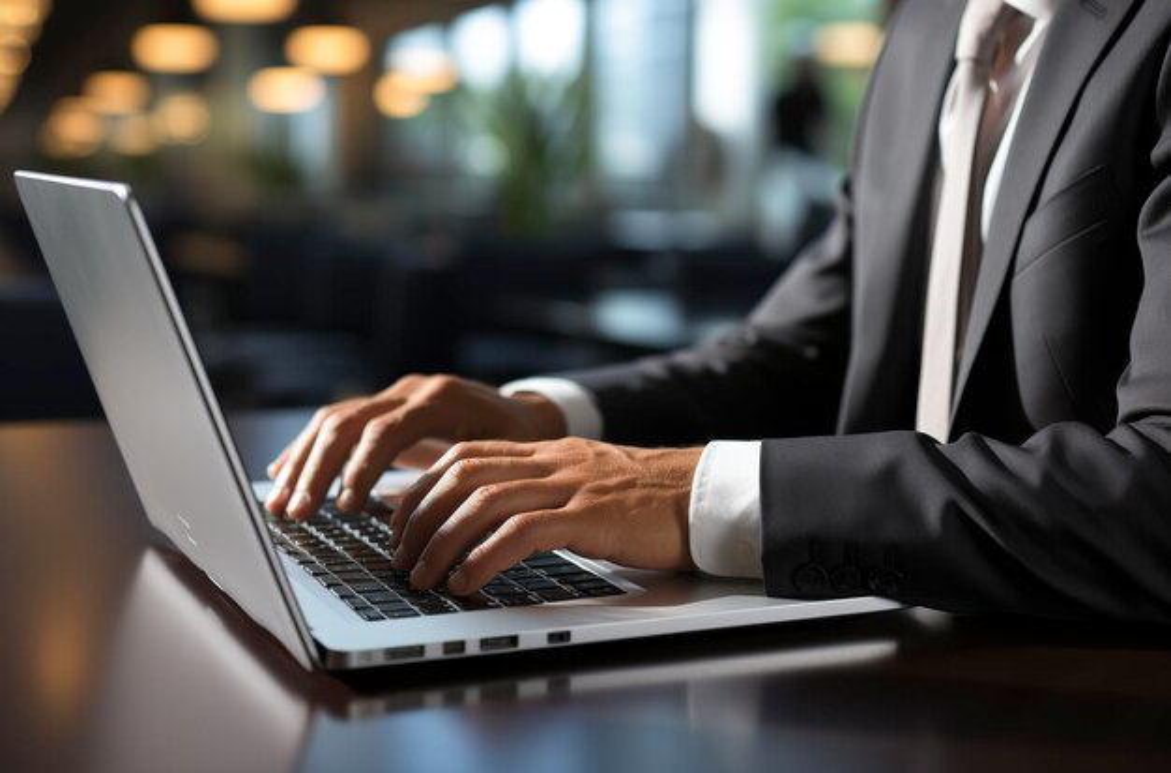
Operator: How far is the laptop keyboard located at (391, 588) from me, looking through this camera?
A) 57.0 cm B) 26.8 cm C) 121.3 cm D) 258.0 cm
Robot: C
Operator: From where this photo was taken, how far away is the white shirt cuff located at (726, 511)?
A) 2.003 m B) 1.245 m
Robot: B
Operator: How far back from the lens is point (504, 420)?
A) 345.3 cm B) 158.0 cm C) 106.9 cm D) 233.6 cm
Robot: B
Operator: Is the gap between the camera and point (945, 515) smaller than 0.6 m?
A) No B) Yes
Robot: A
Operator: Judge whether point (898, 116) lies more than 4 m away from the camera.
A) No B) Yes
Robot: A
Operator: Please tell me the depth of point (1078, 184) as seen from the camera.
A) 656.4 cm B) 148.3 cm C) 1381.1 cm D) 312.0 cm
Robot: B
